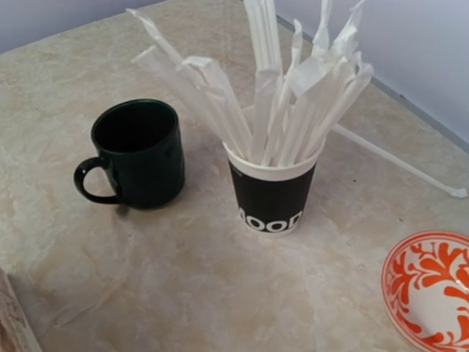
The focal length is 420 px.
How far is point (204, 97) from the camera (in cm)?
27.1
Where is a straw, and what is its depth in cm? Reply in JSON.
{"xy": [458, 192], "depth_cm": 44.0}
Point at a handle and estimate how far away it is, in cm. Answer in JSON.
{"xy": [89, 164], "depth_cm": 38.7}
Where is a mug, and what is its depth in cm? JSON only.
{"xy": [137, 138], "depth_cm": 46.2}
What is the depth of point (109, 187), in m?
0.466
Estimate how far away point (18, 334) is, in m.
0.305
